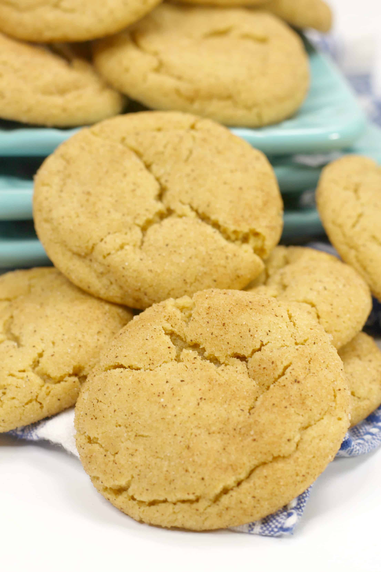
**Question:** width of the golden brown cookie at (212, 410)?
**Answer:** Roughly 7.3cm.

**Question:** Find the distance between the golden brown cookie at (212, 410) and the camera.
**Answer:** Its depth is about 20.8cm.

